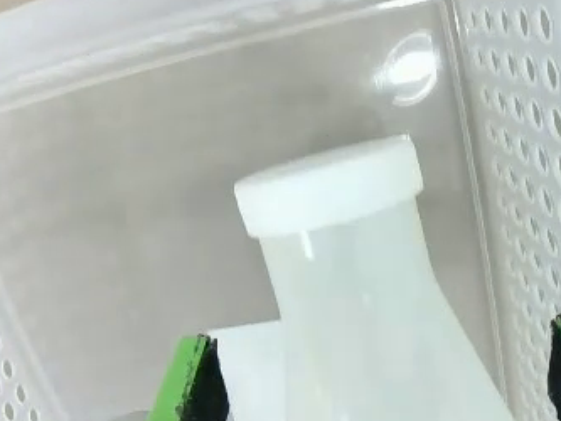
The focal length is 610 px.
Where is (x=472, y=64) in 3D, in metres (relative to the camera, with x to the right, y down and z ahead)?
(0.060, -0.046, 0.181)

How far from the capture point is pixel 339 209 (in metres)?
0.147

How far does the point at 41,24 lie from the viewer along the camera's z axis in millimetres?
115

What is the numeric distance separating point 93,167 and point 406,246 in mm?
110

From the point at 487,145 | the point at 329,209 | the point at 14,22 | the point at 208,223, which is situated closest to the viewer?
the point at 14,22

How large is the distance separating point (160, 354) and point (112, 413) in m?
0.040

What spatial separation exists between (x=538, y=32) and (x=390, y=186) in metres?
0.053

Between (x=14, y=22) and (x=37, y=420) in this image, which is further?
(x=37, y=420)

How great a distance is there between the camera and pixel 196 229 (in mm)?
210

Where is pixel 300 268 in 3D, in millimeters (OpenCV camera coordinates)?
(5, 15, 156)

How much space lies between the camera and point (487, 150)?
7.49 inches

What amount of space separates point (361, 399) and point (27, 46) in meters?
0.121

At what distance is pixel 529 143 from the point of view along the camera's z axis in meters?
0.152

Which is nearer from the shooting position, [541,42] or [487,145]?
[541,42]

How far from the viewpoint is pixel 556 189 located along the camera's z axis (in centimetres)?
14.3

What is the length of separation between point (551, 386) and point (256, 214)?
0.084m

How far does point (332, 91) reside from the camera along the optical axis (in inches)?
7.59

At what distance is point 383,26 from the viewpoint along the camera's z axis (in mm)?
184

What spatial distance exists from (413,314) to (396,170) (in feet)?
0.128

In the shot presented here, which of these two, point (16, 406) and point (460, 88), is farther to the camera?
point (16, 406)

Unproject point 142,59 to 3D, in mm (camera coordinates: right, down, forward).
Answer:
(-45, -48, 190)

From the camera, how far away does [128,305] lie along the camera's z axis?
221mm

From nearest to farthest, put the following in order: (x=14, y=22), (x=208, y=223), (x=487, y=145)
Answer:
(x=14, y=22), (x=487, y=145), (x=208, y=223)
